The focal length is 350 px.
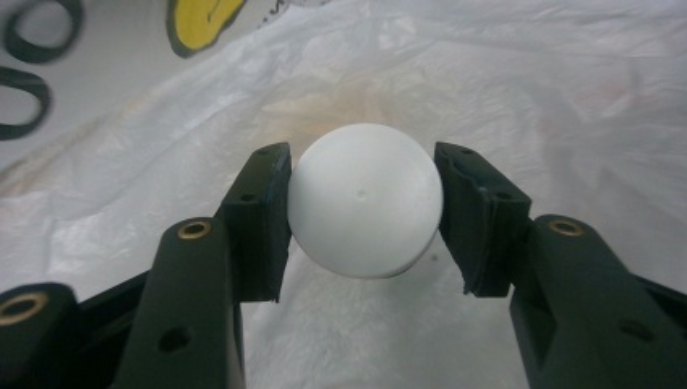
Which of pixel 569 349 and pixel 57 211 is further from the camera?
pixel 57 211

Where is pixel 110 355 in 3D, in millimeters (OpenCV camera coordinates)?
(-43, 30, 64)

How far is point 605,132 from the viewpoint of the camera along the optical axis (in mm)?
176

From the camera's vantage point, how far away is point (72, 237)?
241 mm

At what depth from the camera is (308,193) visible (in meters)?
0.10

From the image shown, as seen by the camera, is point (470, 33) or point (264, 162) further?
point (470, 33)

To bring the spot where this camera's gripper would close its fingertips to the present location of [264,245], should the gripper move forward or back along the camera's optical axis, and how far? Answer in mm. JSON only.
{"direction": "back", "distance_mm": 27}

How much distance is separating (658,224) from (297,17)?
0.33m

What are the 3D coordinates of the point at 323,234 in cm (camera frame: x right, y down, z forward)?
(-0.6, 1.1, 9.6)

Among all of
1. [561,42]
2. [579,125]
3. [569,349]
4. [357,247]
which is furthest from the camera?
[561,42]

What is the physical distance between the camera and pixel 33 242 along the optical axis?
0.25m

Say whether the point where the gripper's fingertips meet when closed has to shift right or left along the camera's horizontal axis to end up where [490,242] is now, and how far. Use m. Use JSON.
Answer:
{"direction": "right", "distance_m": 0.028}

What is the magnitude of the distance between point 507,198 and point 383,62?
0.21 meters

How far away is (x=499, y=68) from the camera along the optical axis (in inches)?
8.84

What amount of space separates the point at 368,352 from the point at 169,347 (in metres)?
0.11

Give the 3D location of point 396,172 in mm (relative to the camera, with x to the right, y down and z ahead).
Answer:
(14, -6, 96)

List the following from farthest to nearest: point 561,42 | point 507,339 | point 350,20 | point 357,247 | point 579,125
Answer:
point 350,20 > point 561,42 > point 579,125 > point 507,339 > point 357,247

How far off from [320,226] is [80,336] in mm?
56

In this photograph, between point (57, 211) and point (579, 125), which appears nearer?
point (579, 125)

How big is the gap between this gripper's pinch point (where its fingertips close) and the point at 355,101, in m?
0.15

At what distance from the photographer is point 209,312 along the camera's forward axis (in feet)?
0.18

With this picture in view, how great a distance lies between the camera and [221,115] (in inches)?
10.88

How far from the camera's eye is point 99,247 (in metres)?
0.23

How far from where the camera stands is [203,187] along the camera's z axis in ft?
0.77

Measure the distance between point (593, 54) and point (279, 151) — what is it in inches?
8.32

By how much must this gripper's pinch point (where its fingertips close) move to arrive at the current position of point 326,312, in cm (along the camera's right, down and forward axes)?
(-1.3, 5.8, 5.3)

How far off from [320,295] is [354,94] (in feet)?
0.47
